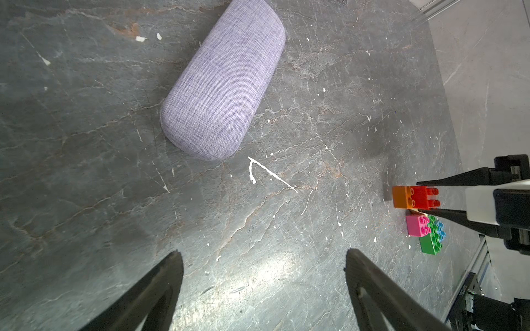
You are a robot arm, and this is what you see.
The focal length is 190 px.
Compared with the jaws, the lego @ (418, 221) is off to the right.
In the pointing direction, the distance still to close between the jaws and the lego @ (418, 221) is 0.18 m.
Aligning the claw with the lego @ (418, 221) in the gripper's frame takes 0.27 m right and 0.15 m down.
